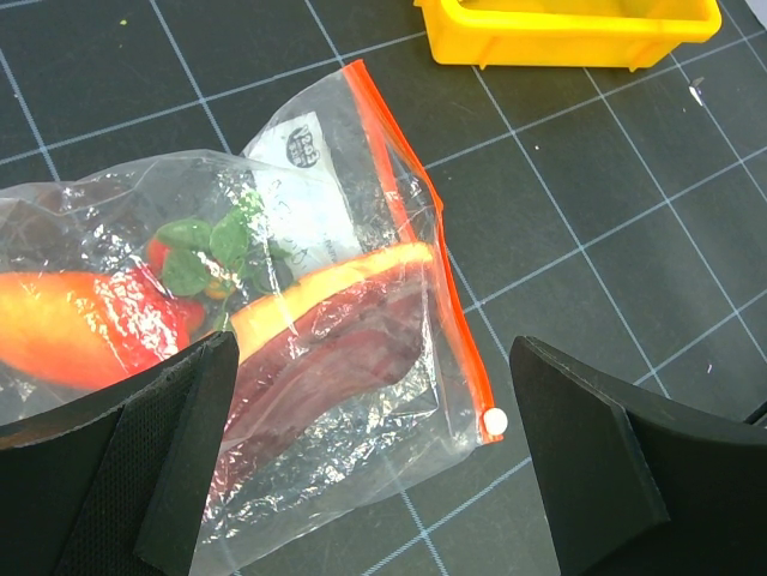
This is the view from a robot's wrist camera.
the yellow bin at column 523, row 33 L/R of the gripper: right
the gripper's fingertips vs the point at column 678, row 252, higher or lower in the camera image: lower
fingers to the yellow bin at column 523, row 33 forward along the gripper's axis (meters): 0.276
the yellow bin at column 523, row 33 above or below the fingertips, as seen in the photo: above
